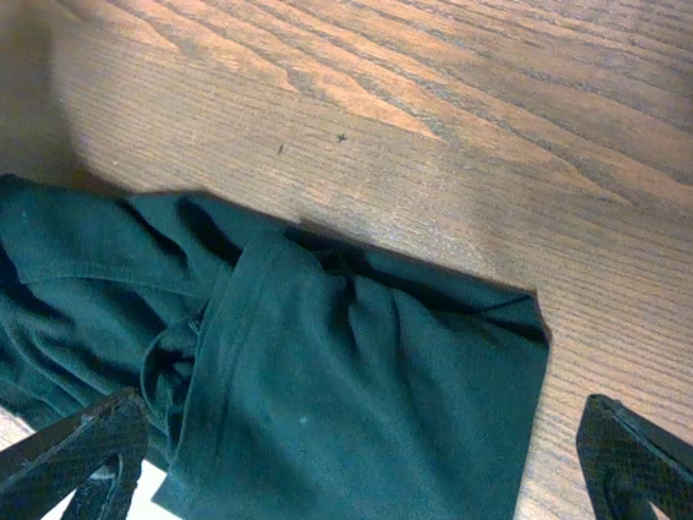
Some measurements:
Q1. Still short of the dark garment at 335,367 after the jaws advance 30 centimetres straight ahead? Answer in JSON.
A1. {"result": false}

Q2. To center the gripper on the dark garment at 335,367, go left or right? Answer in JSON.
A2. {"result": "left"}

